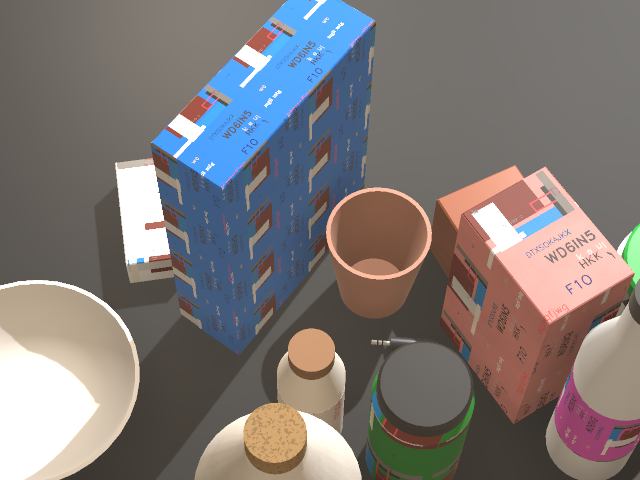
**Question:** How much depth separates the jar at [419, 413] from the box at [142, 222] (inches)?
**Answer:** ~7.1 in

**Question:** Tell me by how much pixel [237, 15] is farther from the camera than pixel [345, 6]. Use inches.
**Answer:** ~11.4 in

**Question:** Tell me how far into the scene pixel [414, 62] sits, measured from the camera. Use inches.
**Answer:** ~44.8 in

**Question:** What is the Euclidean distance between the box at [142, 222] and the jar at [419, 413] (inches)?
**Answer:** ~11.4 in

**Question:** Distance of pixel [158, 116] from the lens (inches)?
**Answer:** ~43.7 in

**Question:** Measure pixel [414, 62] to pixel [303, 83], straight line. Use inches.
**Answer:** ~12.4 in

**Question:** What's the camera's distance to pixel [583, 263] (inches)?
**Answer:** ~33.9 in

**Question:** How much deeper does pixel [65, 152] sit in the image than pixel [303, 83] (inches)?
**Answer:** ~9.9 in

